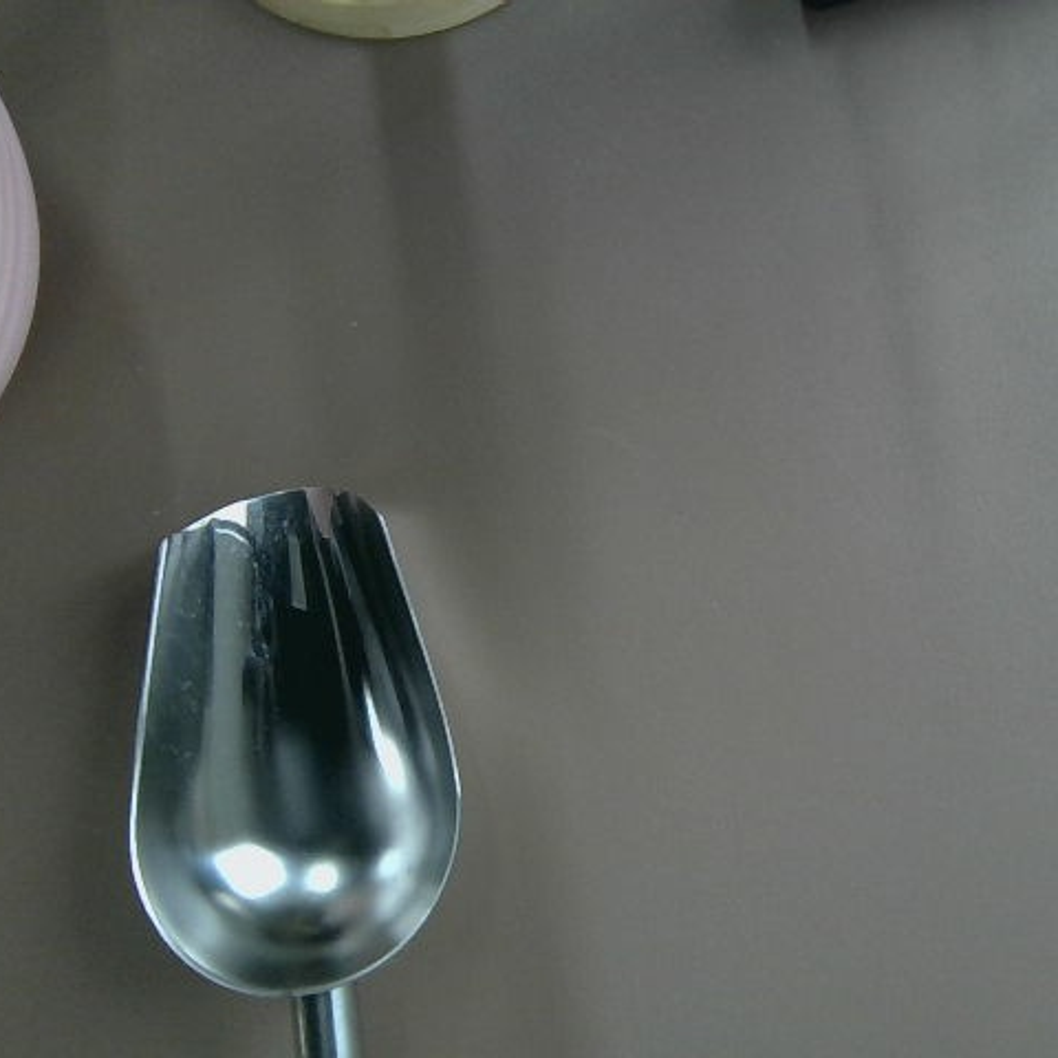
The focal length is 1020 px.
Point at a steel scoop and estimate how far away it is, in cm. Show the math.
Pixel: (298, 726)
Edges: (295, 490), (295, 1006)
Apparent size = 1006 − 490 = 516 px
Physical size ≈ 15.1 cm
Distance from the camera = focal length × physical size ÷ apparent size = 1020 × 15.1 ÷ 516 = 29.8 cm
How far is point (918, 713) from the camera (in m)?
0.328
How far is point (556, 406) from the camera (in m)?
0.329
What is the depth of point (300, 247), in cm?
33.0
